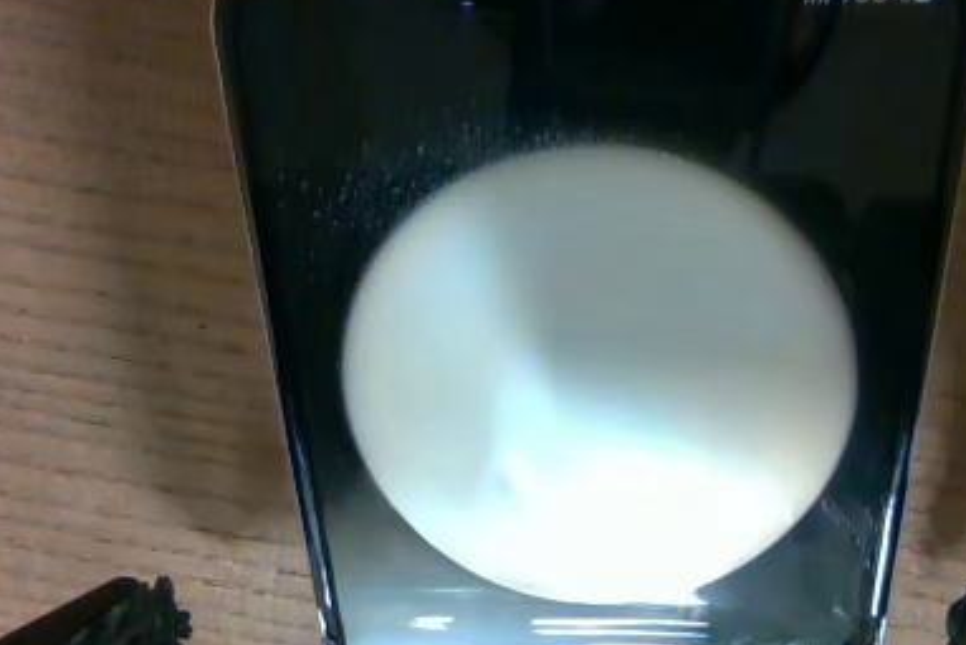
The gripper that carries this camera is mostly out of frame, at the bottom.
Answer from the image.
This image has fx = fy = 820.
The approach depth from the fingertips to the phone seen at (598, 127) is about 0.3 inches.
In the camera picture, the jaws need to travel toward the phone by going up.
